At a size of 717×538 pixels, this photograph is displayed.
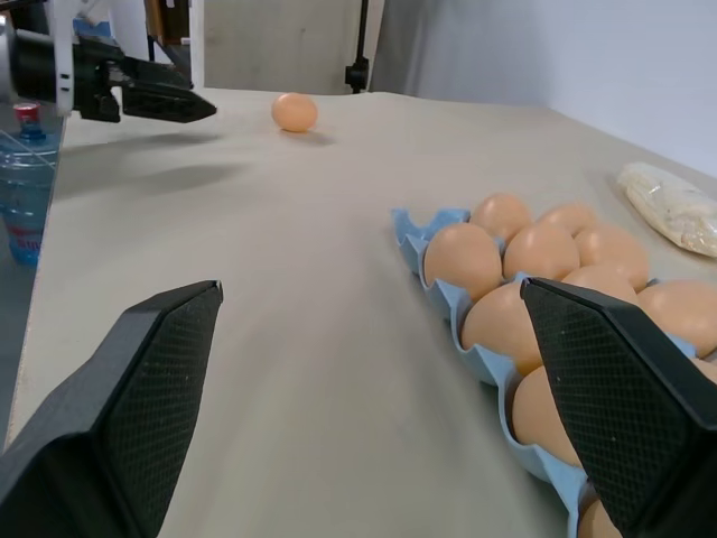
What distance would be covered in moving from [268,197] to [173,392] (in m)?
0.290

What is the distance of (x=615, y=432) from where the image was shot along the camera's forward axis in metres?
0.070

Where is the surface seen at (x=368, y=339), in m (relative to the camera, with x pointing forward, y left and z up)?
(0.230, -0.008, -0.038)

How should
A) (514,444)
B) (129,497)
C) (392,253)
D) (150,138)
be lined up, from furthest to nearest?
1. (150,138)
2. (392,253)
3. (514,444)
4. (129,497)

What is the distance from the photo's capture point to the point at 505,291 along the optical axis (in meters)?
0.209

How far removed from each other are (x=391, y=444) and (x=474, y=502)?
0.037 meters

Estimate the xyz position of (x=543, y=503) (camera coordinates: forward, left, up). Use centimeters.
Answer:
(16.5, -7.2, -9.0)

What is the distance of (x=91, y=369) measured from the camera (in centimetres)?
6.3

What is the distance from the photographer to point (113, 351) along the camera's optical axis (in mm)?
66

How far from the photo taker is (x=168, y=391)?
72 mm

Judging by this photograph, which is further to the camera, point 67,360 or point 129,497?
point 67,360

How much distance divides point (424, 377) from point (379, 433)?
4.2 centimetres

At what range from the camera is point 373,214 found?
35.3cm

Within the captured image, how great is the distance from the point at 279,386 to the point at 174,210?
17.9 centimetres

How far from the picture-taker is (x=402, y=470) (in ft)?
0.554

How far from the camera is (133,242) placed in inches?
10.78

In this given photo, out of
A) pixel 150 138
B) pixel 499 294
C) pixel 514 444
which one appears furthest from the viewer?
pixel 150 138

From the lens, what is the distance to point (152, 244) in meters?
0.274

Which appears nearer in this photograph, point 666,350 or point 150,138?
point 666,350

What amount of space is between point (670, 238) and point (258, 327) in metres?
0.388

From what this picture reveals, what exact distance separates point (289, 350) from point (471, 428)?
9.0cm

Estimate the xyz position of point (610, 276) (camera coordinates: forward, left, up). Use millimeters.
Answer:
(221, -130, -5)

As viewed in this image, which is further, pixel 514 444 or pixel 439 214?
pixel 439 214
